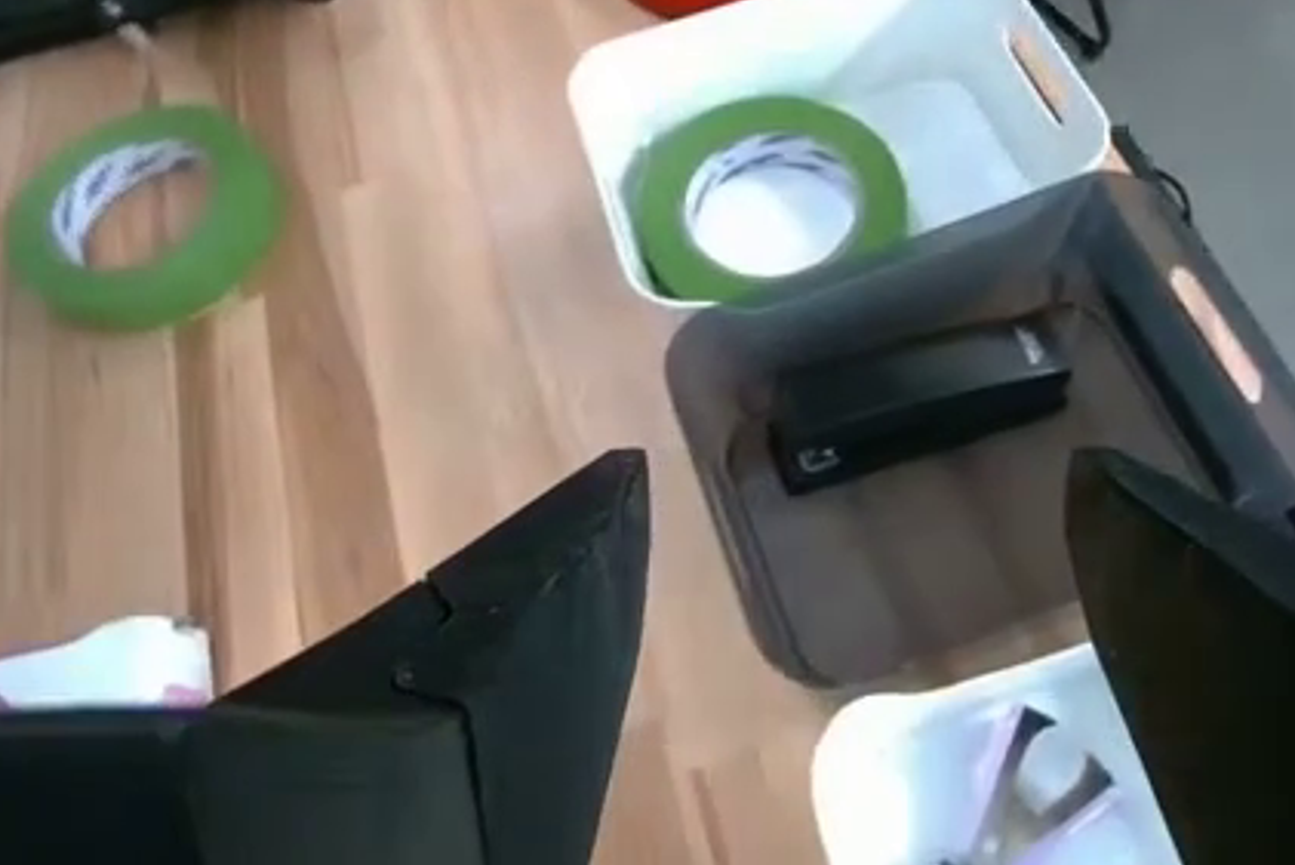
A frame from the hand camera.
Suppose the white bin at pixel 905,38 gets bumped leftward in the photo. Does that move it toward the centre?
yes
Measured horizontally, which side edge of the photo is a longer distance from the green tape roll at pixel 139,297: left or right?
right
